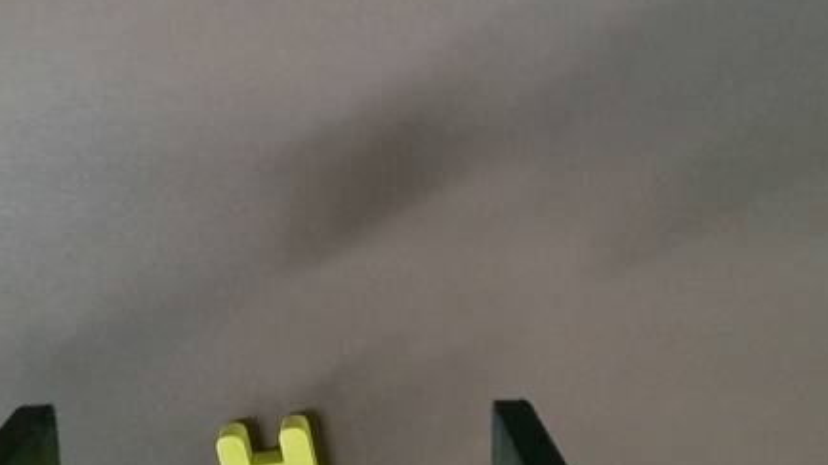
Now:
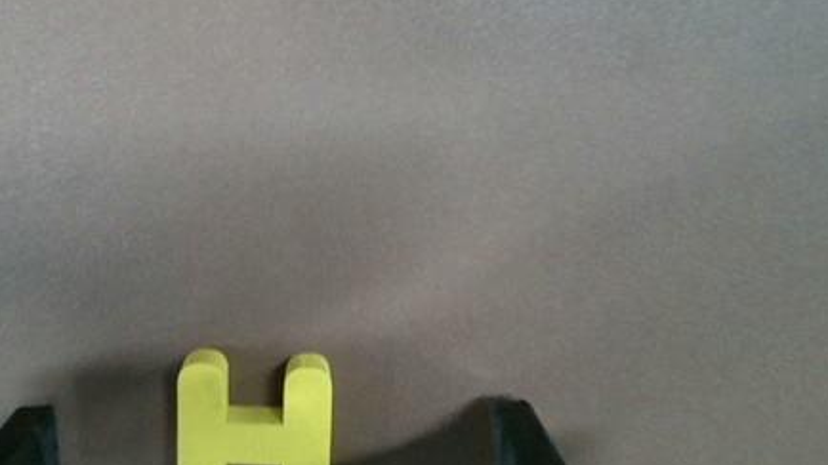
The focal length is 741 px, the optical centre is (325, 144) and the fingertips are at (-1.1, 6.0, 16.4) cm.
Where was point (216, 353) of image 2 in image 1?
[239, 426]
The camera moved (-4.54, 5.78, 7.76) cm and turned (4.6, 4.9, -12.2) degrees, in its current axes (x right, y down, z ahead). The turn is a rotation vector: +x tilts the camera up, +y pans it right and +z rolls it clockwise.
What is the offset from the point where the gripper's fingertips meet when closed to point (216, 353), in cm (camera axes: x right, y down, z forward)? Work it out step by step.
In image 1: (239, 426)
Lens distortion: small
Without the rotation = (239, 426) rotated by (-4.6, -4.9, 12.2) degrees = (103, 469)
Shift in y = 469 - 353 = 116 px
Pixels from centre = 469 - 144 = 325 px
Depth = (focal length * move down - pixels from centre * move ahead) / shift = (741 * 5.78 - 325 * 7.76) / 116 = (4282.98 - 2522) / 116 = 1760.98 / 116 = 15.2 cm
Right of the camera = (x - centre x) * depth / focal length = (216 - 325) * 15.2 / 741 = -2.2 cm
Down from the camera = (y - centre y) * depth / focal length = (353 - 144) * 15.2 / 741 = 4.3 cm
From the fingertips = (right, down, depth) - fingertips = (-2.2, 4.3, 15.2) - (-1.1, 6.0, 16.4) = (-1.1, -1.7, -1.2) cm
Would the fingertips close on that exact spot? maybe
